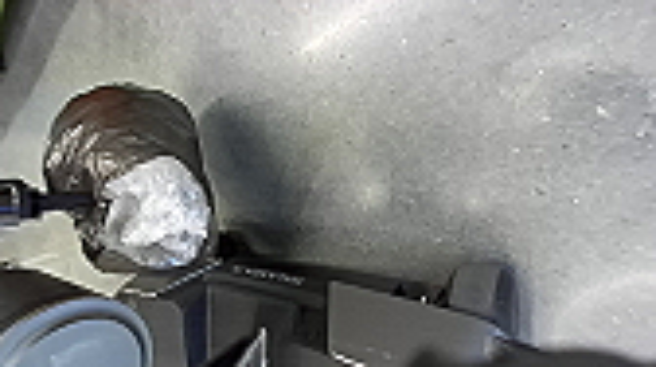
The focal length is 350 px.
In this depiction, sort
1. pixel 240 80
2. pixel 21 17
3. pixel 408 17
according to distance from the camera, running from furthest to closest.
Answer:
1. pixel 21 17
2. pixel 240 80
3. pixel 408 17

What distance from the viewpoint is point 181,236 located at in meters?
0.527

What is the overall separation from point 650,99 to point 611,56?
0.204 feet

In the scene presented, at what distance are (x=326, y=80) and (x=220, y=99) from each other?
26.1cm

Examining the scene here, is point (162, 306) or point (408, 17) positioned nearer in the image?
point (408, 17)

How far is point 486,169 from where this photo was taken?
49.3 cm

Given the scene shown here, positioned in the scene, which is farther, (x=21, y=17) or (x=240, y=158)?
(x=21, y=17)

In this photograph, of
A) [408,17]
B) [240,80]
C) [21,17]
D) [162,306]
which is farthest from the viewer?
[21,17]

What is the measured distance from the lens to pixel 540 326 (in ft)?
1.646

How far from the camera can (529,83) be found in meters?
0.442

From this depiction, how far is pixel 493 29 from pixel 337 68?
23.5 centimetres

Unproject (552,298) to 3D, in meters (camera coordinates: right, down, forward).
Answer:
(0.310, 0.159, 0.485)

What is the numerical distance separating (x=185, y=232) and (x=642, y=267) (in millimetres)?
599

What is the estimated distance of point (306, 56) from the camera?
0.605 m

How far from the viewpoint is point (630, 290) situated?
43.5 centimetres

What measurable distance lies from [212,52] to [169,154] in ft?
0.963

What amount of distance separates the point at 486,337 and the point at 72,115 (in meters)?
0.634

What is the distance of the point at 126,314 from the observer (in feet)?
1.080

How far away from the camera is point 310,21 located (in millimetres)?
587

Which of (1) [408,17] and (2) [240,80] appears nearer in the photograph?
(1) [408,17]

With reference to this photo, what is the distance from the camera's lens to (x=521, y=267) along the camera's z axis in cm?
49.7

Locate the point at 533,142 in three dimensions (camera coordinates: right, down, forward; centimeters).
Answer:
(26.6, -5.3, 45.5)

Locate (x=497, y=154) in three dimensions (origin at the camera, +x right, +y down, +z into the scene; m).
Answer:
(0.233, -0.040, 0.481)
